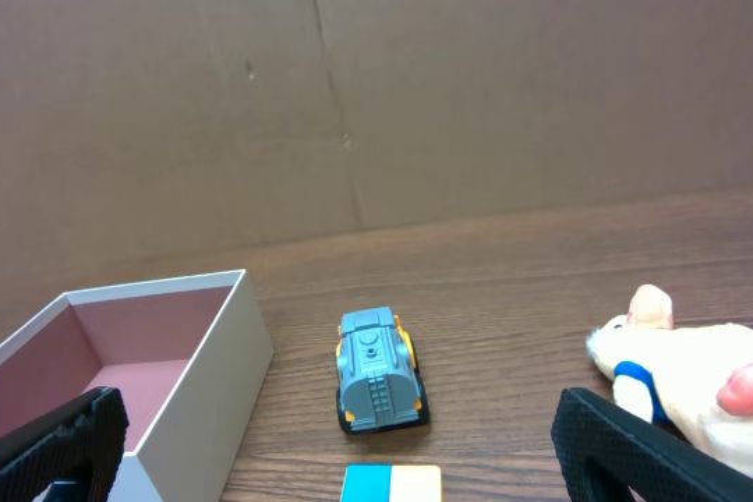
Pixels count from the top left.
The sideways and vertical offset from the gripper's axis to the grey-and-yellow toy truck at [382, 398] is 3 centimeters right and 13 centimeters down.
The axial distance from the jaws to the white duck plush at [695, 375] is 12 centimeters.
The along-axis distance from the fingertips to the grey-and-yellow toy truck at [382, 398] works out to 15 centimeters.
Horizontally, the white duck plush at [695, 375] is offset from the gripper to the right.
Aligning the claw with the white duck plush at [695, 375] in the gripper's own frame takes 19 centimeters right and 9 centimeters down.
